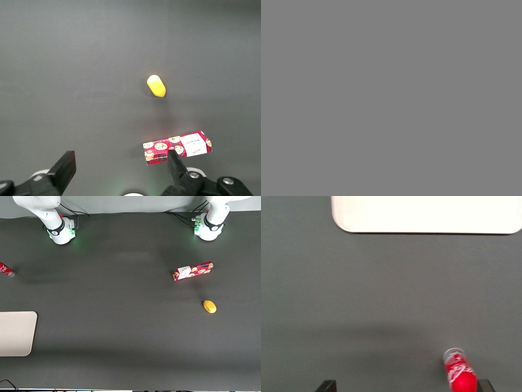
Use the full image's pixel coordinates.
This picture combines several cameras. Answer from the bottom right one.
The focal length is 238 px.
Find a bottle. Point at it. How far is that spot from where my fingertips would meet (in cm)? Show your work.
Where the fingertips would meet: at (403, 384), depth ≈ 15.5 cm
Bottle: at (460, 380), depth ≈ 42.1 cm
Forward = object depth - fingertip depth = 42.1 - 15.5 = 26.6 cm
Right of the fingertips ≈ 8.4 cm
Down from the fingertips ≈ 8.6 cm
Straight-line distance = √(forward² + right² + down²) = √(26.6² + 8.4² + 8.6²) = 29.2 cm
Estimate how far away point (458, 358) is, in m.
0.483
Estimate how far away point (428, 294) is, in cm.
49.8
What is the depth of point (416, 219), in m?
0.460
